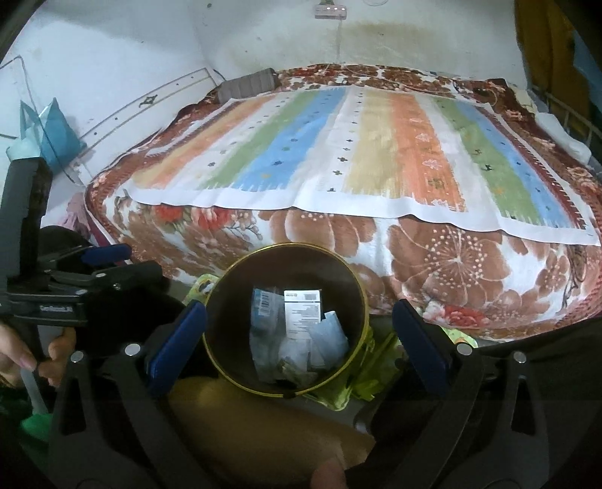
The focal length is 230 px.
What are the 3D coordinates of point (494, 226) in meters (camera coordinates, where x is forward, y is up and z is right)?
(0.269, 0.019, 0.312)

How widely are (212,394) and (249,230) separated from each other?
11.24 inches

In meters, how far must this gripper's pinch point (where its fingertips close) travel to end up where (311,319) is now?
0.32

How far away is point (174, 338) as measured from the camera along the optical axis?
8.1 centimetres

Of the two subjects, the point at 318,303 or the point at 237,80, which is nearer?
the point at 318,303

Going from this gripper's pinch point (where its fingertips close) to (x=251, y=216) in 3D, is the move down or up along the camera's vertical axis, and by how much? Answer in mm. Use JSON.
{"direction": "up", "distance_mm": 75}

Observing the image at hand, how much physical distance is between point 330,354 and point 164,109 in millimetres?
1474

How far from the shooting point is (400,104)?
0.69 m

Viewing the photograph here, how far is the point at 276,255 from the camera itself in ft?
1.32

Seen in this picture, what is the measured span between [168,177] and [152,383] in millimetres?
611

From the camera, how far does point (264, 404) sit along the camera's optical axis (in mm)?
264

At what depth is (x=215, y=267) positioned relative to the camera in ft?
1.97

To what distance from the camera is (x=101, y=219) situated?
626mm

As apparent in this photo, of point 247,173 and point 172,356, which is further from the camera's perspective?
point 247,173

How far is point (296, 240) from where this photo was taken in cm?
38.2

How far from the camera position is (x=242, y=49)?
115.0 cm

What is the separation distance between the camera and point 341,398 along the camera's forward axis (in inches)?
22.10

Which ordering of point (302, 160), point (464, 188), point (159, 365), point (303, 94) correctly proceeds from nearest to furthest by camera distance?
1. point (159, 365)
2. point (464, 188)
3. point (302, 160)
4. point (303, 94)

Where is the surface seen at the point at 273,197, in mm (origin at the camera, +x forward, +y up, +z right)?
(398, 71, -44)

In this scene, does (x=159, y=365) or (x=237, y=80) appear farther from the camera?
(x=237, y=80)

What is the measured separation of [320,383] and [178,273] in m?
0.74

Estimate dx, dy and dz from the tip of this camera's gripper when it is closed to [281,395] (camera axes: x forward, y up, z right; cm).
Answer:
(10.1, -15.1, -2.1)

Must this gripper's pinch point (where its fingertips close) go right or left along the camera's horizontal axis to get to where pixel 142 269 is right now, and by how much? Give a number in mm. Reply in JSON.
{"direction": "left", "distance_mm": 111}

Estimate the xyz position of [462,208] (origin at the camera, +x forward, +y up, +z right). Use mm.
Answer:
(308, 49, 270)

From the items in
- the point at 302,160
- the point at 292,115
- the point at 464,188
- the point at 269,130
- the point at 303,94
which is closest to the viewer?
the point at 464,188

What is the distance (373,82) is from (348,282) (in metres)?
1.05

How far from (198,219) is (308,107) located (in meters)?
0.60
